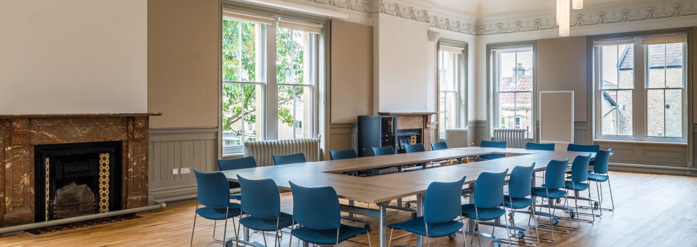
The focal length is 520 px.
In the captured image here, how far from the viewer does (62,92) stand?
5.86 meters

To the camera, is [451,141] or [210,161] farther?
[451,141]

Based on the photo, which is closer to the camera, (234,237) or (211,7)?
(234,237)

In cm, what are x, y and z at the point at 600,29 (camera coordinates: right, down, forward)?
(540, -201, 1112)

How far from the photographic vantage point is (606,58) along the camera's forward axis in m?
11.3

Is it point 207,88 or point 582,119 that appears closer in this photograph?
point 207,88

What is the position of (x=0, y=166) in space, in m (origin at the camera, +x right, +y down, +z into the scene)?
(-3.61, 0.44, 5.37)

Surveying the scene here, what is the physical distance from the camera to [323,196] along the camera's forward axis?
3.68m

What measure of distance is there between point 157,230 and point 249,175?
137 centimetres

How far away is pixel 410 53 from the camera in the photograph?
10.5m

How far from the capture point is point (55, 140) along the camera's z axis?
5.72m

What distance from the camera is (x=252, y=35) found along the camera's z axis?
8.20 meters

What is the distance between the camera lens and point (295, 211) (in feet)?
12.7

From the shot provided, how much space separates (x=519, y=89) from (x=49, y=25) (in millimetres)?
9916

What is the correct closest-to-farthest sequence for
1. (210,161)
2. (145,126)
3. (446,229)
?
1. (446,229)
2. (145,126)
3. (210,161)

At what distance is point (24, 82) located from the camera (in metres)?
5.57

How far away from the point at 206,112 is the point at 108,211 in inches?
76.9

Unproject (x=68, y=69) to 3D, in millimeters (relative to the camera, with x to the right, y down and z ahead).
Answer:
(-3183, -613, 5891)

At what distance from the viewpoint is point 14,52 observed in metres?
5.48

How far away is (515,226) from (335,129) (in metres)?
4.55

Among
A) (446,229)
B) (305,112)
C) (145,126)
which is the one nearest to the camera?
(446,229)

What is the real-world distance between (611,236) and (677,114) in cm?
682

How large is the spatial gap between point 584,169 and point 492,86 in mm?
6631
